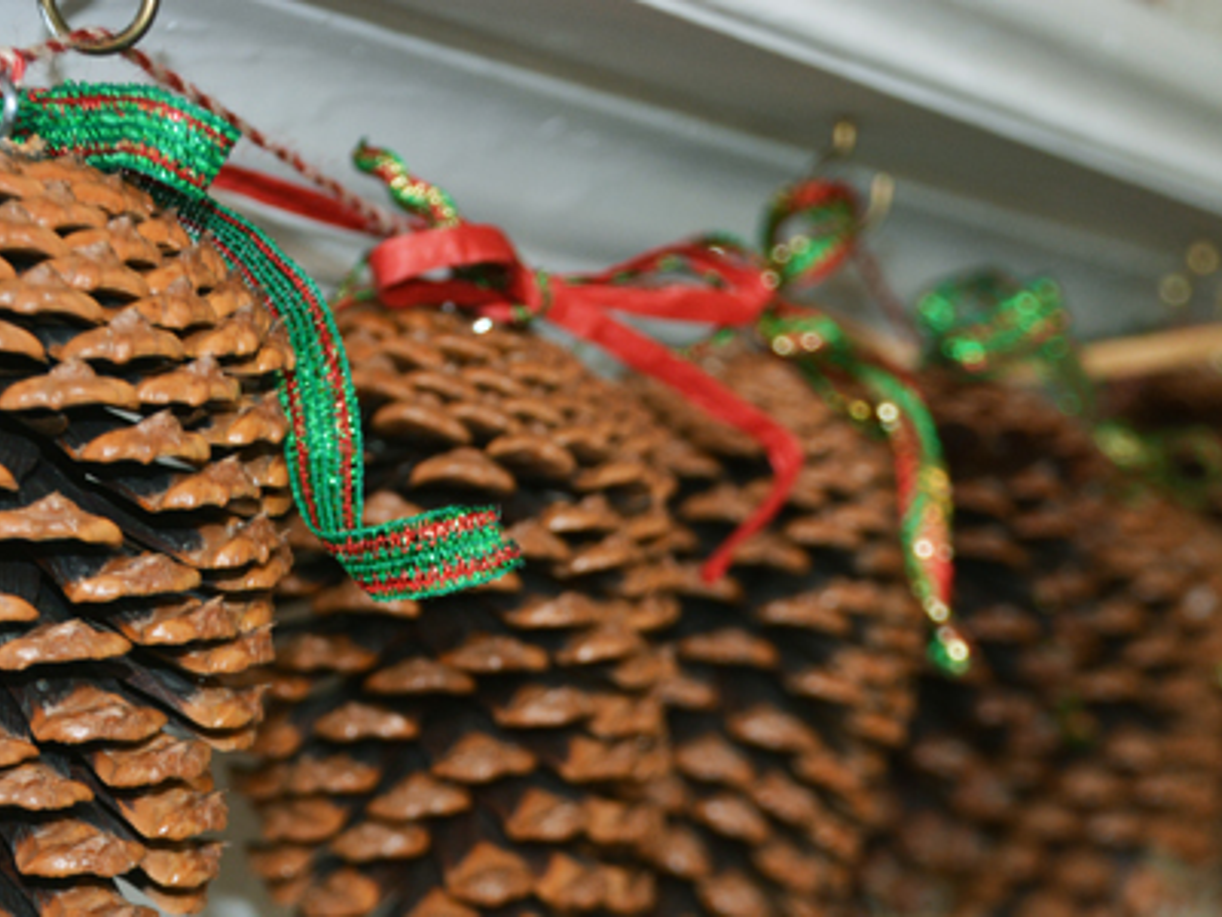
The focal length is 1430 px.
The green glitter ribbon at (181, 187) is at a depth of 0.176 metres.
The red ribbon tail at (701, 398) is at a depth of 0.235 metres.
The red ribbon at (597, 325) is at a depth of 0.231 metres.
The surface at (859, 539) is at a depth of 0.243 metres.
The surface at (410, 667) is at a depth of 0.198 metres.
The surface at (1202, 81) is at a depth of 0.283 metres.
